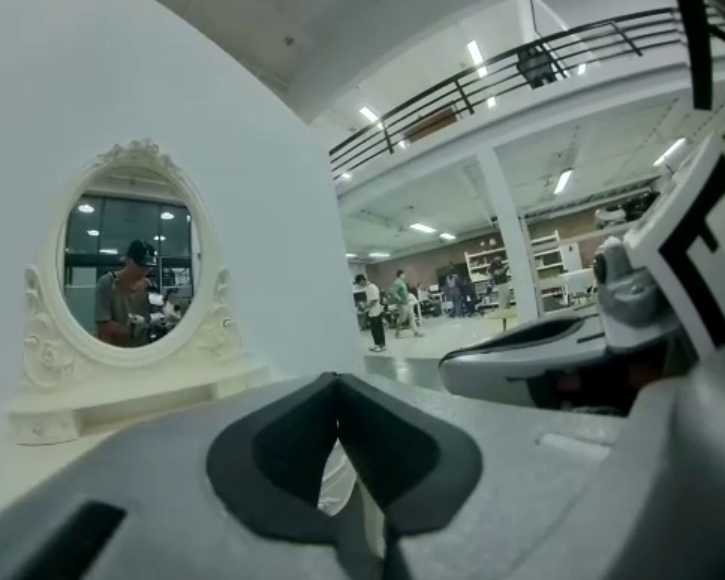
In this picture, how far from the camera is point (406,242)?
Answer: ~5.4 meters
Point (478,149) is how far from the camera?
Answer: ~2.3 meters
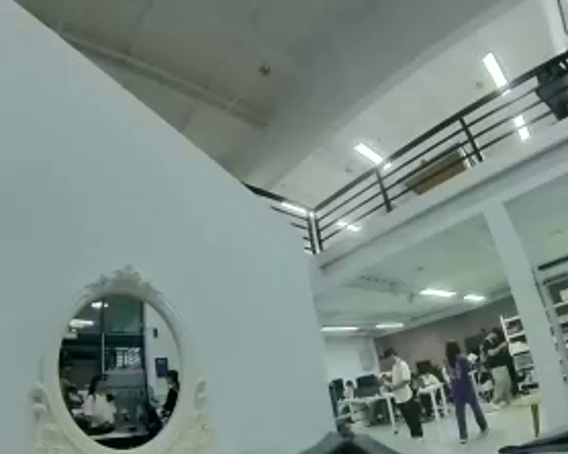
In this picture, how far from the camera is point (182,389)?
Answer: ~1.1 meters
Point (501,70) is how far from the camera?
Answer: ~4.2 meters
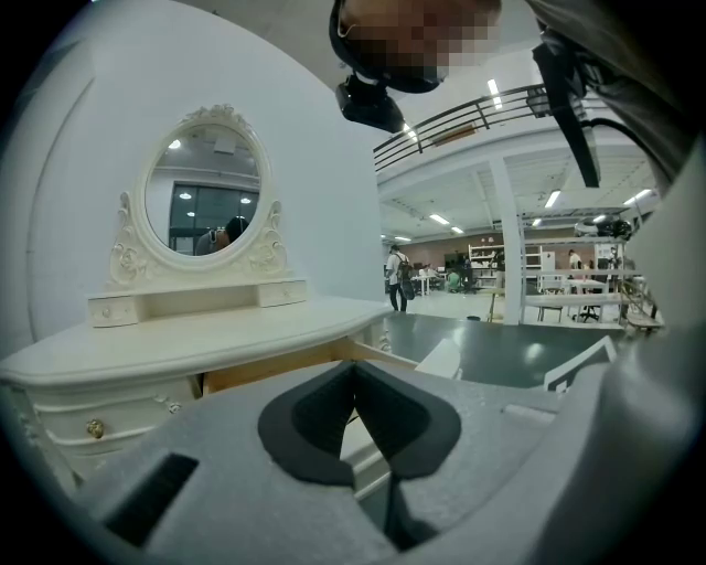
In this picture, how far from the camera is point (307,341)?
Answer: ~0.3 meters
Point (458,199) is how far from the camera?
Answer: ~3.5 meters
